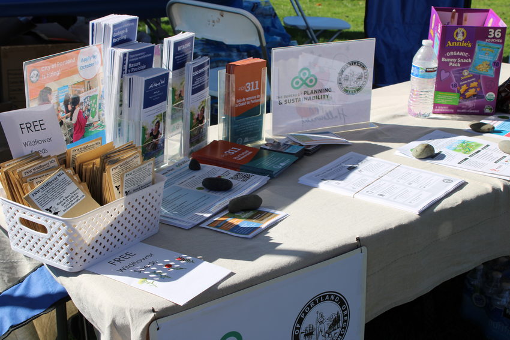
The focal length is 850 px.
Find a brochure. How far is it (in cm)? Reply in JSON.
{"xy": [381, 182], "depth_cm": 183.2}
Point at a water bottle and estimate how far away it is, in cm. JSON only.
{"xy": [423, 81], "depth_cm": 218.7}
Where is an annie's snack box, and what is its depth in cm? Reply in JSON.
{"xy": [467, 59], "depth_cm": 217.5}
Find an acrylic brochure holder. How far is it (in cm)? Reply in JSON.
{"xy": [322, 87], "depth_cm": 210.4}
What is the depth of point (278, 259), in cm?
156.6
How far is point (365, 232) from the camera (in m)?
1.65
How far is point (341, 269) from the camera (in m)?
1.62
